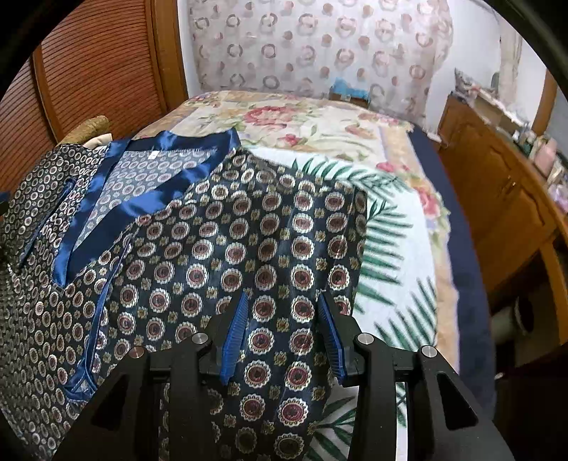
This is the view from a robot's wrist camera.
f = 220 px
1. If I'm looking through this camera, how far away is the point at [273, 264] (mm)?
134
2. If I'm looking through this camera, how far away is the point at [448, 286] (mm)?
380
3. If I'm looking through this camera, how far away is the point at [266, 317] (mm)?
118
4. If I'm looking through this camera, how far away is the point at [331, 291] (mm)?
123
5. If I'm looking through this camera, how far away is the point at [322, 95] (mm)?
1574
6. If I'm looking through this camera, how far away is the point at [227, 357] (mm)?
71
7. camera to the point at [132, 374] distance pls
Answer in mm.
51
